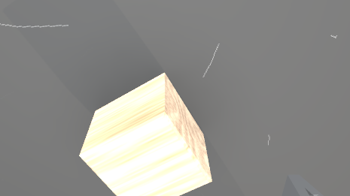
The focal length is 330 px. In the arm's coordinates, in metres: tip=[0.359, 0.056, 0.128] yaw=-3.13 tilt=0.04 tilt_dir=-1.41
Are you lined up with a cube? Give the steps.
Cube: at (147, 146)
Where the gripper would land: (142, 140)
Offset right in the picture ≈ 0.001 m
Offset up in the picture ≈ -0.004 m
Picture right, in the arm's axes = (cos(yaw), sin(yaw)) = (cos(-3.13), sin(-3.13)) = (-1.000, -0.012)
Picture up, in the arm's axes = (-sin(yaw), cos(yaw)) = (0.012, -1.000)
Move = offset right × picture right + offset up × picture up = 0.001 × (-1.000, -0.012) + (-0.004) × (0.012, -1.000) = (-0.001, 0.004) m
Goal = tip + move = (0.359, 0.056) + (-0.001, 0.004) = (0.358, 0.060) m
Length of the move = √((-0.001)² + 0.004²) = 0.004 m
Lined up (within 0.02 m)? 0.004 < 0.02, so yes
